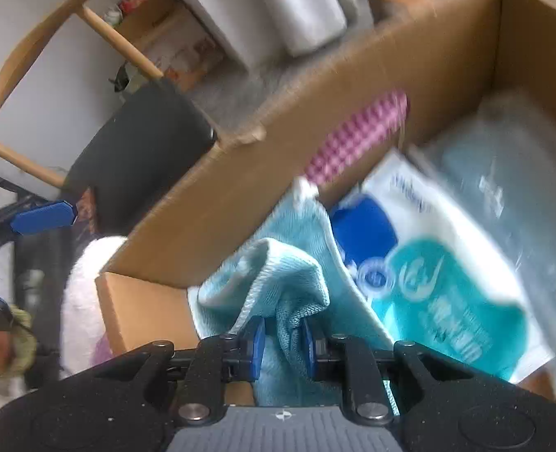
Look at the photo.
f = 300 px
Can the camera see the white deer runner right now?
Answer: no
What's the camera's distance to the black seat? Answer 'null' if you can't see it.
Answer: 46.5 centimeters
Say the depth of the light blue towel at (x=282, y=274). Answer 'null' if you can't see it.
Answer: 13.6 centimeters
